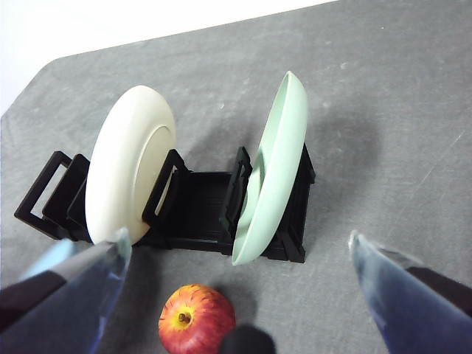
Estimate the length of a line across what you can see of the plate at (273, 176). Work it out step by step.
Real span ≈ 16.3 cm
Edges: (249, 261), (298, 80)
Span in the image = √((298 − 249)² + (261 − 80)²) = 188 px
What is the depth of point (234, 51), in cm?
68.3
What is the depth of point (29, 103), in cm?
88.4
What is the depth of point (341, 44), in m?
0.57
